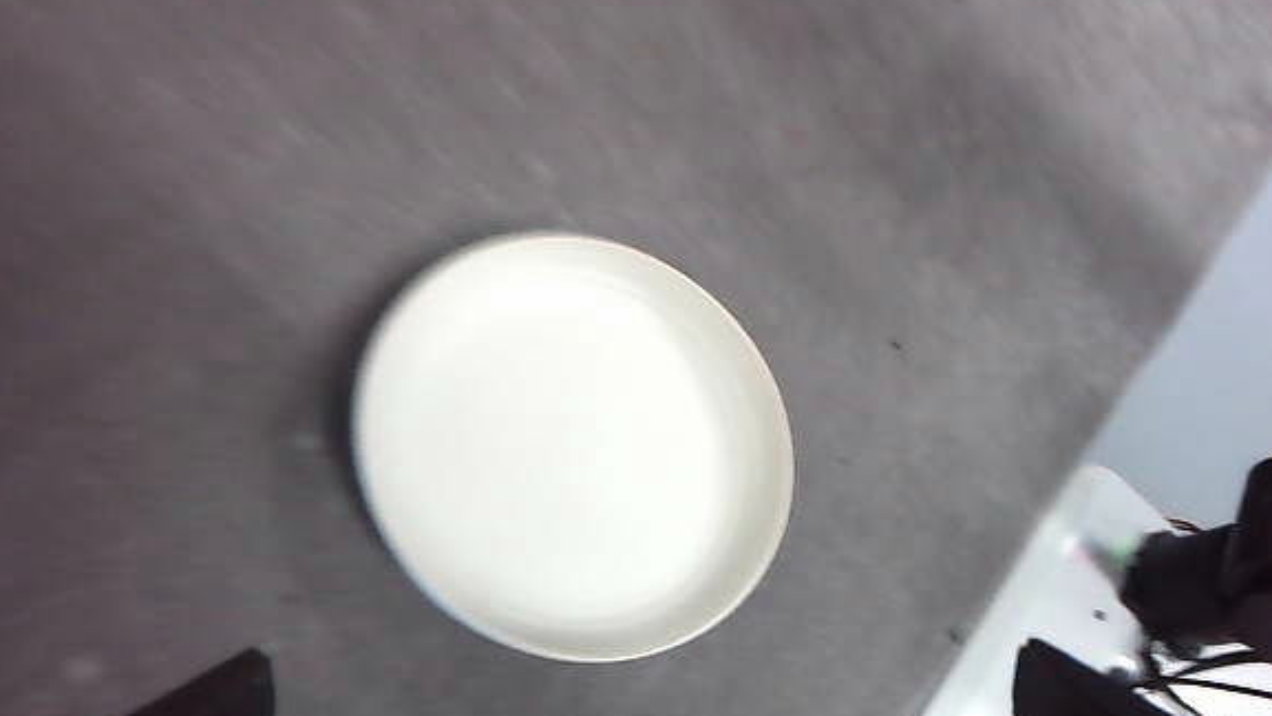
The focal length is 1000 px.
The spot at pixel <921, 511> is 0.0 cm above the work surface.
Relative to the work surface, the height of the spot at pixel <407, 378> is 1.7 cm.
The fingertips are 33.6 cm off the work surface.
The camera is 45.5 cm above the work surface.
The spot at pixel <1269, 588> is 11.2 cm above the work surface.
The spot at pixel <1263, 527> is 11.6 cm above the work surface.
